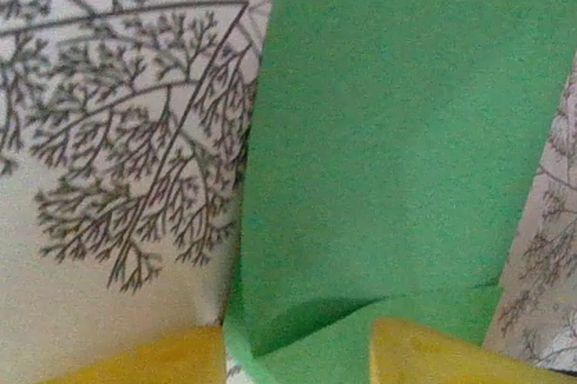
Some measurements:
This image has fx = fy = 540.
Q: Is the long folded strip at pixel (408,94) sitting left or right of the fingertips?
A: right
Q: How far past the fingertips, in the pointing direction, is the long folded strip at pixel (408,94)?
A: about 1.5in
